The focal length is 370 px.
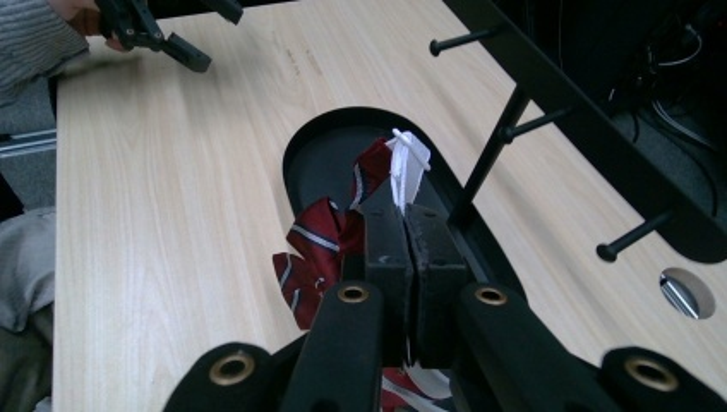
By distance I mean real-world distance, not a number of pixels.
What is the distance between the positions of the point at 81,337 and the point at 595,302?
426mm

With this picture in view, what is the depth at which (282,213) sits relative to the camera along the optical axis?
0.35 metres

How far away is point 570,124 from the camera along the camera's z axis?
0.19 meters

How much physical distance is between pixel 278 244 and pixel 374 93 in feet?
0.74

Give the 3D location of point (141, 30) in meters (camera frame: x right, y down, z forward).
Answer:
(-0.201, -0.160, 0.336)

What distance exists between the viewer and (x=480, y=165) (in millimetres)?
279

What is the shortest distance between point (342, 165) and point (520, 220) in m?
0.19

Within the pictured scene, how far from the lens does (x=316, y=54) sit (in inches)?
19.07

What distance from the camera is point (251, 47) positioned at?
481 millimetres

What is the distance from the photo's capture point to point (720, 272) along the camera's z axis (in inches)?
14.12

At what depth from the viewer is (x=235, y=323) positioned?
29.7 cm

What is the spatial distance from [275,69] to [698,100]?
5.735 feet

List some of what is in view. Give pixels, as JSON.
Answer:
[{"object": "white strap", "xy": [407, 172]}]

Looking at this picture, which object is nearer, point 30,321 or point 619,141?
point 619,141

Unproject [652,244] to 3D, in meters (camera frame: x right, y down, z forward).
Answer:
(0.289, 0.039, 0.369)

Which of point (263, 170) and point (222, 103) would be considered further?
point (222, 103)

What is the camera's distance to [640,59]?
126.9cm

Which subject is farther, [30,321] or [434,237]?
[30,321]
